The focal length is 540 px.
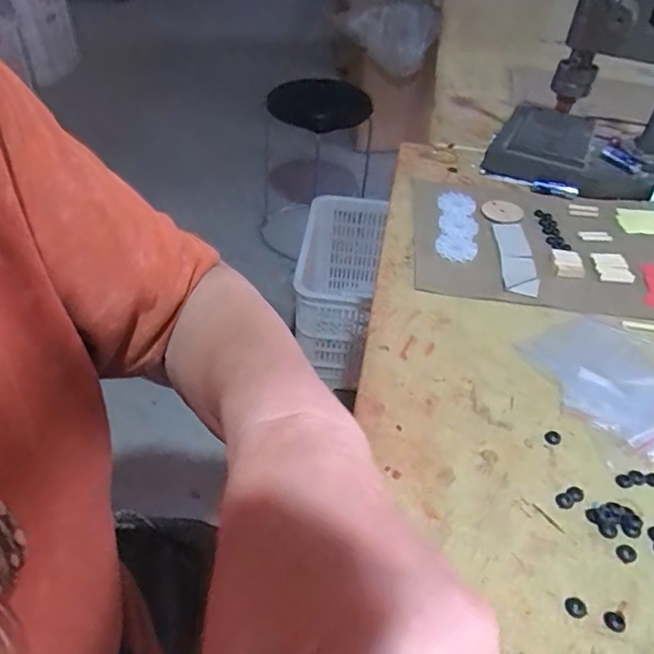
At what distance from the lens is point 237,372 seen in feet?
0.714

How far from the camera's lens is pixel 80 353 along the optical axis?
0.288 meters

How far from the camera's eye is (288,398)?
19.3 cm

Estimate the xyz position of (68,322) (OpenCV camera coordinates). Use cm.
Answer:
(-13.3, -0.2, 27.5)

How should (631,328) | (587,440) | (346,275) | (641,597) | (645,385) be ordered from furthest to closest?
(346,275)
(631,328)
(645,385)
(587,440)
(641,597)

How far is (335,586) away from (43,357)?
0.210 m

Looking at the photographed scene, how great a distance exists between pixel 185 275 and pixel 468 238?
311 millimetres

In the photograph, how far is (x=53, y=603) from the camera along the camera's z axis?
26.0 centimetres

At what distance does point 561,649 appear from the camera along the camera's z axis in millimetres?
269

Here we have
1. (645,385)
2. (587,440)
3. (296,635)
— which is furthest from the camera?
(645,385)

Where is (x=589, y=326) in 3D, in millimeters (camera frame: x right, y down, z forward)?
(221, 0, 452)

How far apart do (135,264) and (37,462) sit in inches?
4.32

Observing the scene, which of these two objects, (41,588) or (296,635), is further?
(41,588)

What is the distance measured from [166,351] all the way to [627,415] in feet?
1.039

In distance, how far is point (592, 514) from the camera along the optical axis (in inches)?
12.61

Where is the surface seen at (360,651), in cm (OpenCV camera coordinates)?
(0.7, 6.9, 11.5)

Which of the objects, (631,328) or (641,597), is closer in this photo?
(641,597)

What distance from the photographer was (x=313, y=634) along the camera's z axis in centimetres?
12.2

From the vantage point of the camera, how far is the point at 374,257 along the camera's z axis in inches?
58.94

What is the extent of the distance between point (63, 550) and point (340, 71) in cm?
236.1

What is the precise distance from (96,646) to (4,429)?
0.457 feet

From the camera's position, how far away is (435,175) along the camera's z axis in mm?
631

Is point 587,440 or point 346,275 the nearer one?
point 587,440
